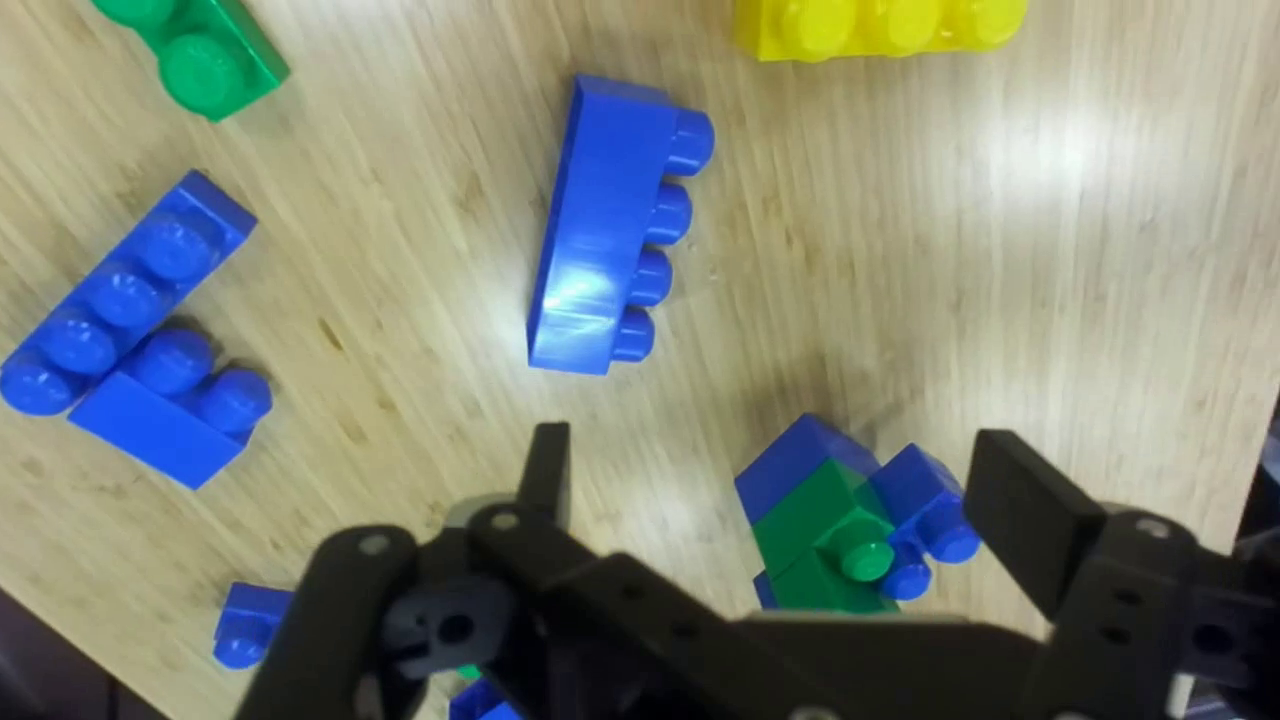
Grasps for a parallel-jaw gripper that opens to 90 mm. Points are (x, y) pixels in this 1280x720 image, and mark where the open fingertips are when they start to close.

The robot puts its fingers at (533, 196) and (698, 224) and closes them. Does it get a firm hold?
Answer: Yes

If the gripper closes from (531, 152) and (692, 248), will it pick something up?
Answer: Yes

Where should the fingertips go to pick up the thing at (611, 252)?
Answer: [[524, 215], [692, 244]]

